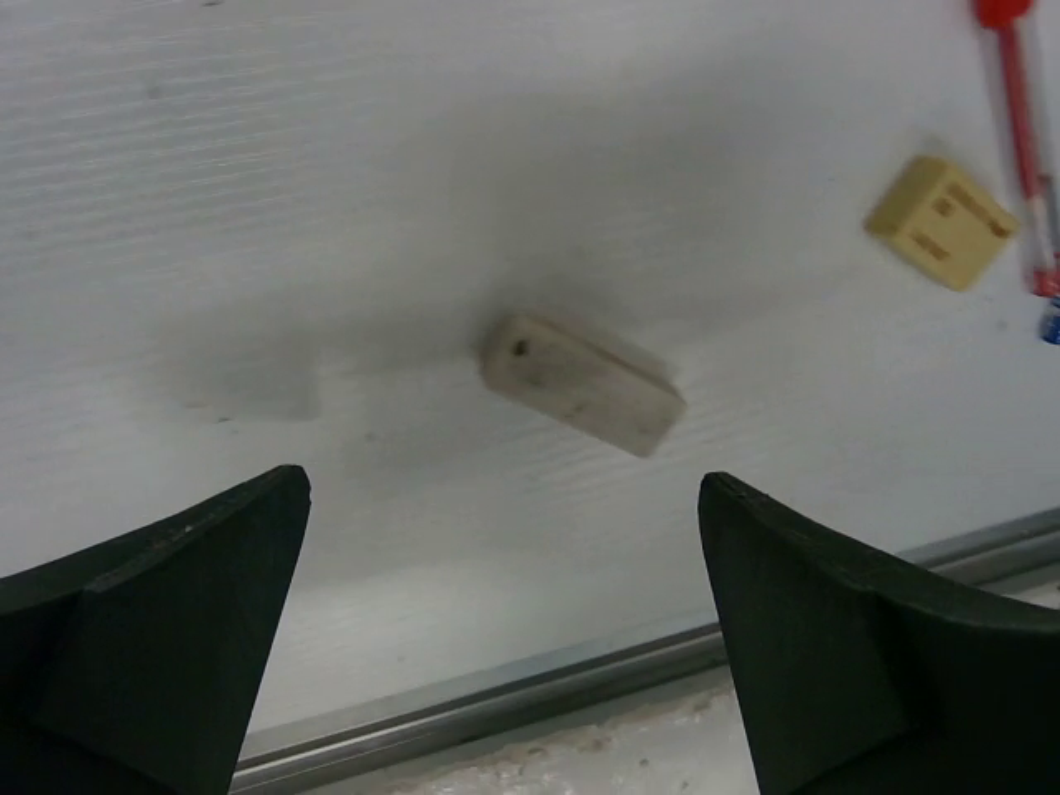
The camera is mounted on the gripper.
To approach the pale eraser block @ x=583, y=385 from the side facing the tan eraser block @ x=941, y=222, do I come in from the left or right, in the camera view?
Right.
If a visual-servo error is the tan eraser block @ x=941, y=222's pixel position minus the pale eraser block @ x=583, y=385's, does the x part of that error point right or left?
Right.
